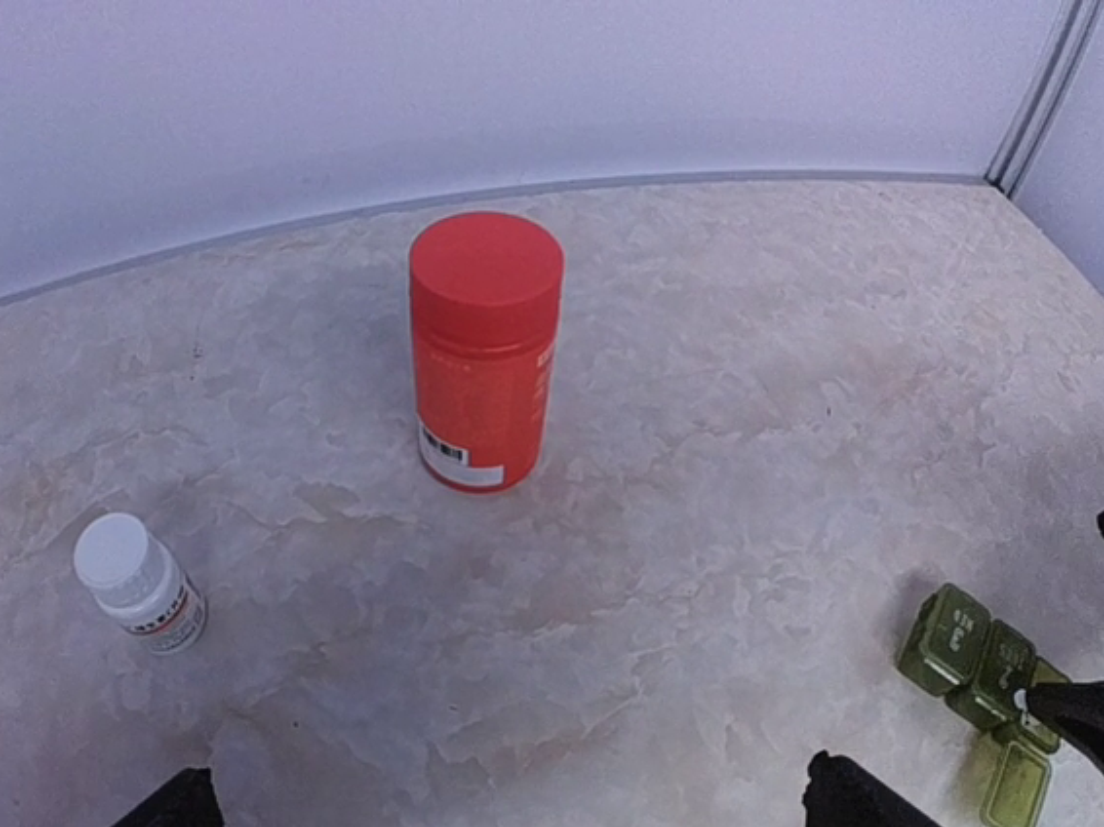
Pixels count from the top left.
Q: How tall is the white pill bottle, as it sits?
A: about 5.8 centimetres
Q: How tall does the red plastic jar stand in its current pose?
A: about 10.7 centimetres
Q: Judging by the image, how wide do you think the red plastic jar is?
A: about 4.7 centimetres
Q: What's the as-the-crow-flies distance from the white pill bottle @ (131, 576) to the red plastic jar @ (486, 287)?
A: about 14.7 centimetres
